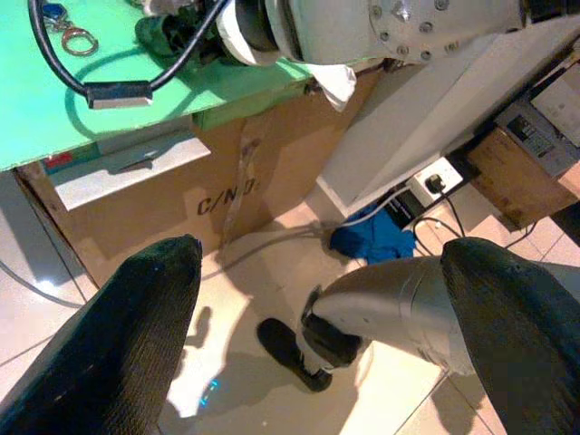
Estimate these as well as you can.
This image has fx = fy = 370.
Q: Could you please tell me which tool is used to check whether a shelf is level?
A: A spirit level.
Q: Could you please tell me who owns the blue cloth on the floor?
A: I'm afraid the photo can't tell me who owns it.
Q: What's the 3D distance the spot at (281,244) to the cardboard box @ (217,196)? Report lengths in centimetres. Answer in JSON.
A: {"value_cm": 32.5}
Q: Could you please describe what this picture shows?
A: It shows a view down past two dark gripper fingers to a shiny tiled floor, with pale robot arms, a green-topped surface beside brown cardboard, a blue cloth and a power strip with cables.
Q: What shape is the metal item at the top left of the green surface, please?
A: A round ring.
